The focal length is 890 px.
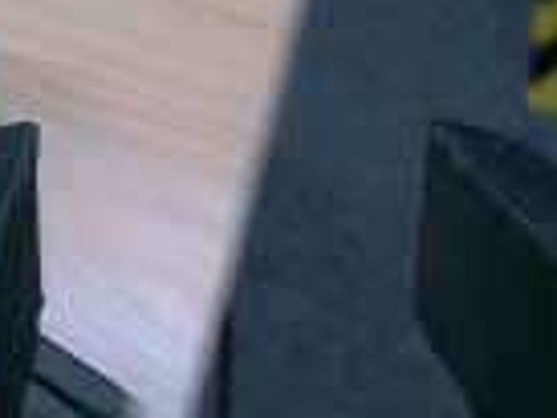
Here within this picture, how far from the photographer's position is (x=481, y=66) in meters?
1.291

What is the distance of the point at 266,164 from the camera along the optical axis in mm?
1098

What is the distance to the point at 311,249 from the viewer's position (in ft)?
3.442

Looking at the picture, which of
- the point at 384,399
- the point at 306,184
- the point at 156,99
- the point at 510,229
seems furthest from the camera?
the point at 306,184

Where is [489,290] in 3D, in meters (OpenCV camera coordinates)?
(0.019, 0.007, 0.088)

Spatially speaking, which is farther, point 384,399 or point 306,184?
point 306,184

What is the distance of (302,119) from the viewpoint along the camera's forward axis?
1.149 metres

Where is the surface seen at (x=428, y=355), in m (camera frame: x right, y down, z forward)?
(0.160, 0.158, 1.022)

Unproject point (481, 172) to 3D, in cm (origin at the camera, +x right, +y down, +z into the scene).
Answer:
(1.9, -0.4, 9.0)

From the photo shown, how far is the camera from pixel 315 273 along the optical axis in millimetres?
1035

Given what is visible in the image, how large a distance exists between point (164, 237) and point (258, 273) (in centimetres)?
78.2

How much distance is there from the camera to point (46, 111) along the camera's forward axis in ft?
0.801

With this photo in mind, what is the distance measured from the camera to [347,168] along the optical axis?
1.131 metres

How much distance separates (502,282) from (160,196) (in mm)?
164

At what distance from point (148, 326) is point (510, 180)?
14.6 cm

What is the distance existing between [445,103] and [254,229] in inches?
14.21

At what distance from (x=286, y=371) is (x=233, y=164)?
731mm

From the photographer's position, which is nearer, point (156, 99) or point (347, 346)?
point (156, 99)

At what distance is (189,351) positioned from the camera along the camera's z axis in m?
0.219

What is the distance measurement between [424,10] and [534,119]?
22.6cm

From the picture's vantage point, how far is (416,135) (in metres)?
1.190

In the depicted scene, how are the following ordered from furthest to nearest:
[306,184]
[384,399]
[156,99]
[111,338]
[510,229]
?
1. [306,184]
2. [384,399]
3. [156,99]
4. [111,338]
5. [510,229]

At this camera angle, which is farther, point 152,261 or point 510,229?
point 152,261
